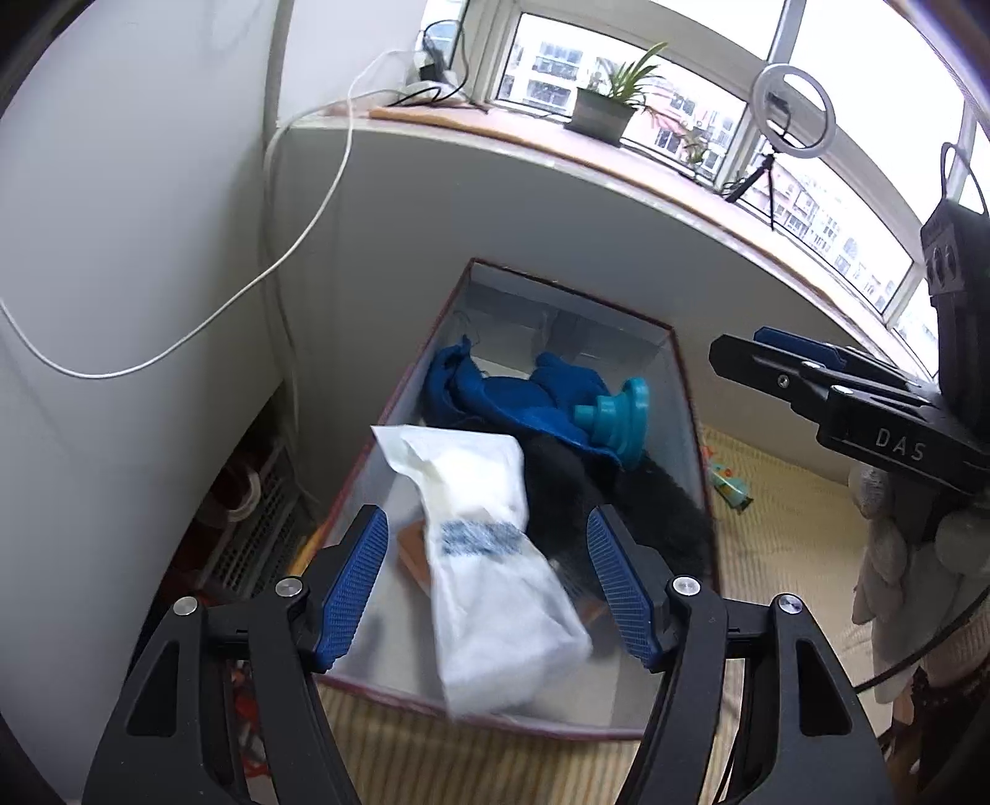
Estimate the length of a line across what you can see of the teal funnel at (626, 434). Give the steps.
Physical span ≈ 4.6 cm
Edge pixels: (606, 395), (639, 460)
Span in pixels = sqrt((639 - 606)^2 + (460 - 395)^2) = 73 px
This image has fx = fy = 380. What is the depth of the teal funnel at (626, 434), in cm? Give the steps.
Depth = focal length * physical span / span in pixels = 380 * 4.6 / 73 = 23.9 cm
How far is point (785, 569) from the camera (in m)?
0.282
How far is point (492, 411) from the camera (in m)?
0.231
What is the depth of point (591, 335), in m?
0.329
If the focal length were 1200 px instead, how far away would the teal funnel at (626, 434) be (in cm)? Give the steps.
Depth = focal length * physical span / span in pixels = 1200 * 4.6 / 73 = 75.6 cm
